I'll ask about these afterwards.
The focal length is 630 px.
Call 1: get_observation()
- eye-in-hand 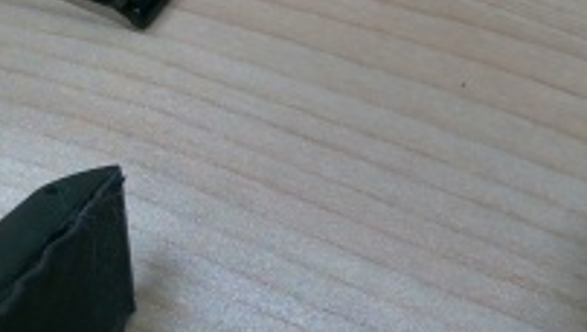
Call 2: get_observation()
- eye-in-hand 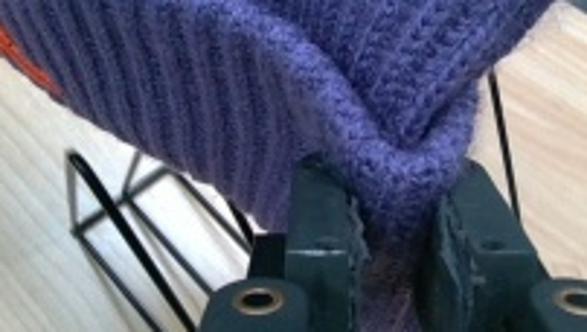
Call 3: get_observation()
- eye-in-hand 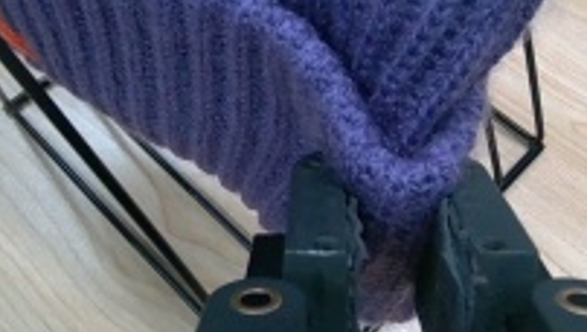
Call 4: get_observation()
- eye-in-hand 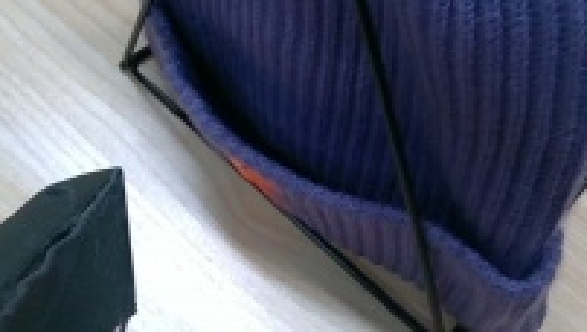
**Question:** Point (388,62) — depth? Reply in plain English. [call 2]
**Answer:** 9.5 cm from the camera.

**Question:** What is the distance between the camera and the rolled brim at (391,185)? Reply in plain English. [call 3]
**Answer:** Roughly 9.0 cm.

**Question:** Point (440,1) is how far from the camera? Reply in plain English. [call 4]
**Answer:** Around 15.8 cm.

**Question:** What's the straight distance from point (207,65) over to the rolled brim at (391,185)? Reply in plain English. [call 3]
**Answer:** It comes to 5.1 cm.

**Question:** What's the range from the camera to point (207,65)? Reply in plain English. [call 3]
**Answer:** About 12.4 cm.

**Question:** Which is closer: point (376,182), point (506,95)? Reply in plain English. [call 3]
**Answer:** Pretty sure it's point (376,182).

